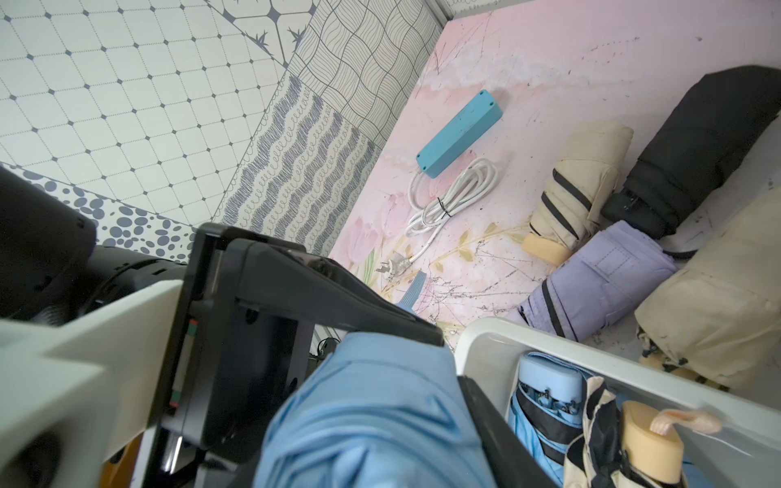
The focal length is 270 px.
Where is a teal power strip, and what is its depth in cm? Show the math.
Location: (478, 116)
Opposite edges: (448, 123), (469, 146)
Size in the image = √((469 - 448)² + (146 - 123)²) = 31 px
Real size ≈ 5.6 cm
Distance = focal length × real size / size in the image = 270 × 5.6 / 31 = 48.8 cm
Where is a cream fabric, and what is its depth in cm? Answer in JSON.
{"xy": [598, 143], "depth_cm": 30.2}
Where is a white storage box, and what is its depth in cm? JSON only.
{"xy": [489, 367], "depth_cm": 25.8}
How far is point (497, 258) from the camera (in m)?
0.392
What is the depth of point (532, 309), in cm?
30.7
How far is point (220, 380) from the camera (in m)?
0.100
